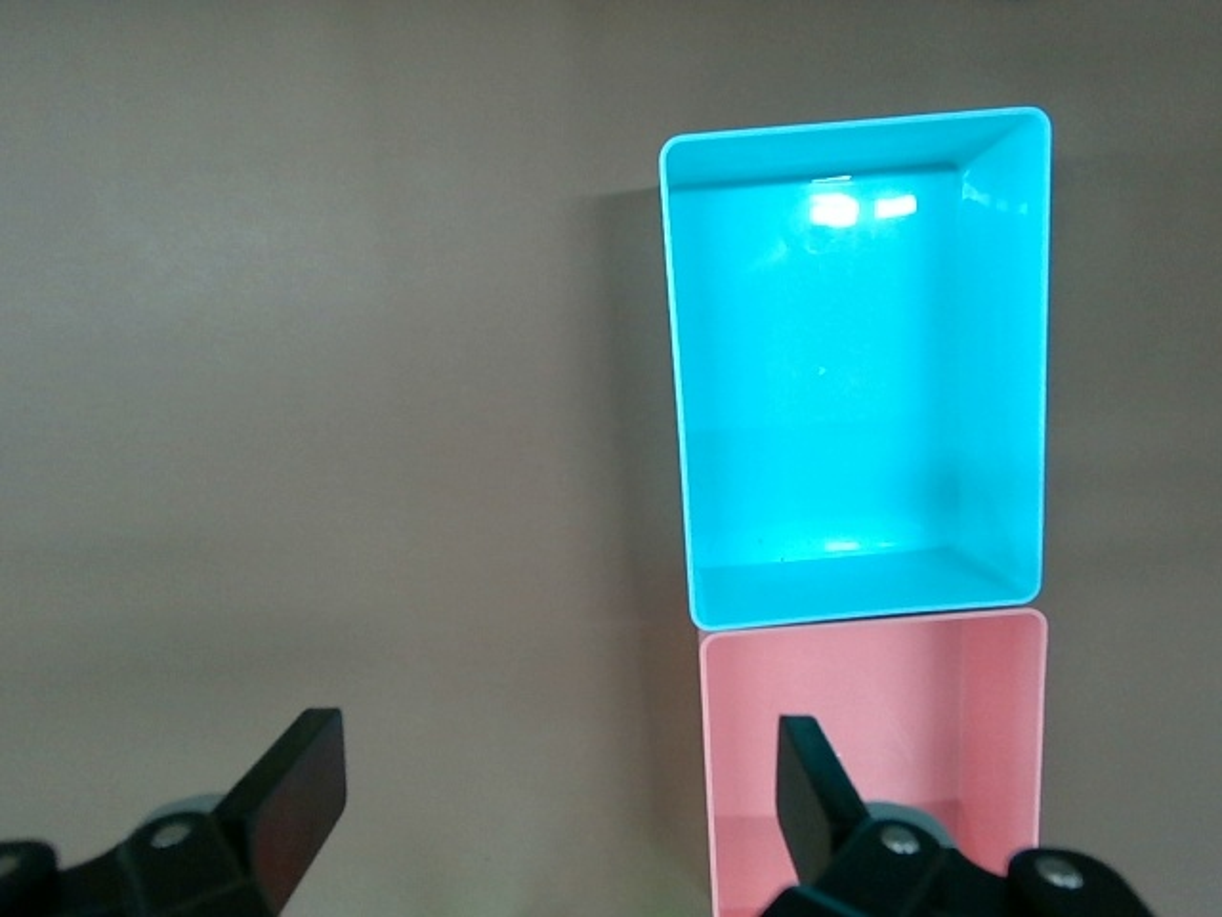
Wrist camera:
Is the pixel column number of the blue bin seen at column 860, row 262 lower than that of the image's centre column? no
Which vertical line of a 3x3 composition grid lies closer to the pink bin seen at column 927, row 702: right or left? right
